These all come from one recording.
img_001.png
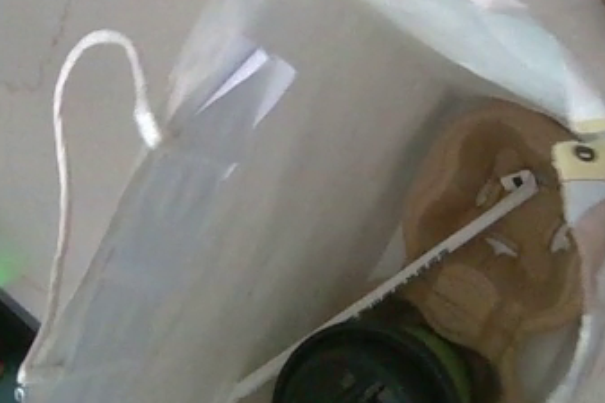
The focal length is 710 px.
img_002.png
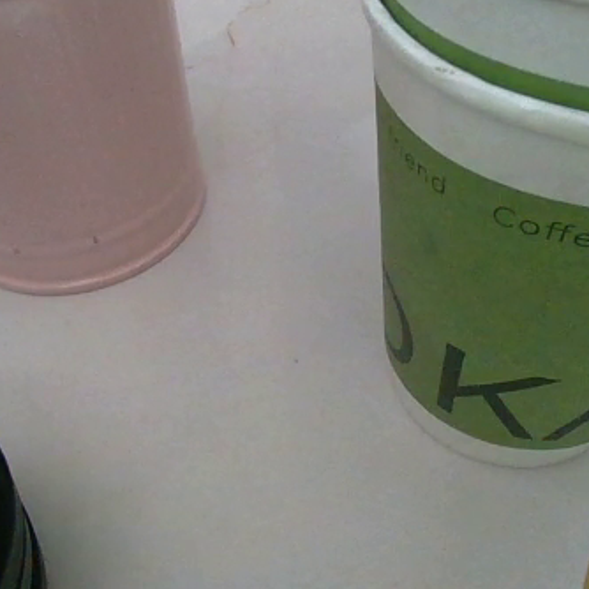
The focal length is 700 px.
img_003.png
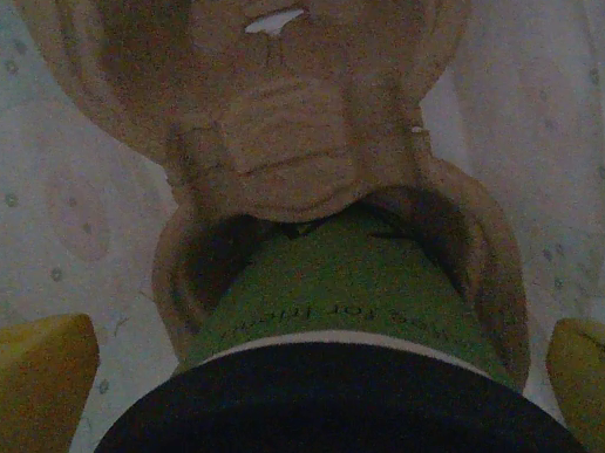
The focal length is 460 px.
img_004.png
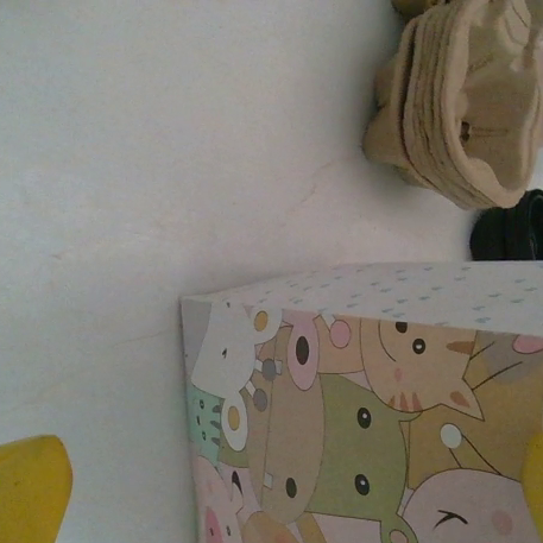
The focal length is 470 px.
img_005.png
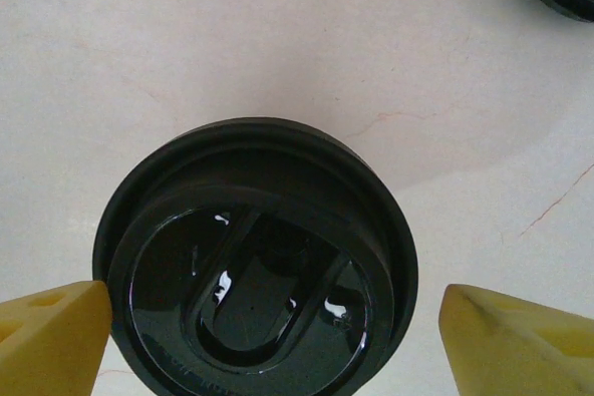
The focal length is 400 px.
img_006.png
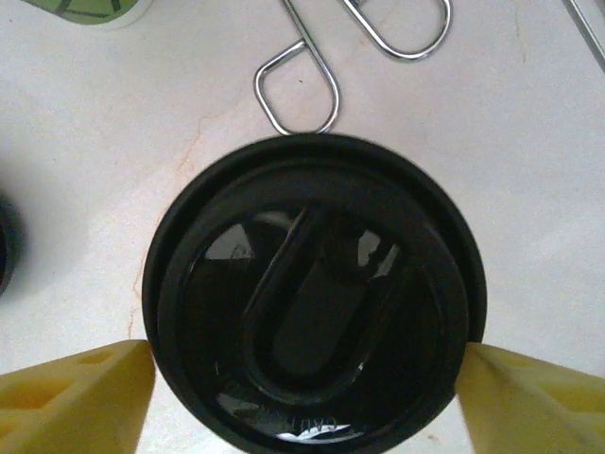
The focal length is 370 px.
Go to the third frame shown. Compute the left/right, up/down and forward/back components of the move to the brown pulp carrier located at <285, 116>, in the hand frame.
Left 1.0 cm / up 3.2 cm / forward 4.4 cm.
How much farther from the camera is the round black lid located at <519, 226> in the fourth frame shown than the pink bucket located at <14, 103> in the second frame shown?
17.7 cm.
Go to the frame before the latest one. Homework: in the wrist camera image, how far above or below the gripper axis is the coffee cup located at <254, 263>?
Up 1.3 cm.
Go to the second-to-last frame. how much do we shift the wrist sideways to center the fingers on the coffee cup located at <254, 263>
Left 0.5 cm.
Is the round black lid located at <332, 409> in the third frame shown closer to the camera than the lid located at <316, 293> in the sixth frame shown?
Yep.
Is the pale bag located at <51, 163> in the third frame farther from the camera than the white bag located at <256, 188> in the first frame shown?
Nope.
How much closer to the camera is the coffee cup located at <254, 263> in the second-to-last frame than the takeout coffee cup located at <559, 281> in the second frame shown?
2.5 cm.
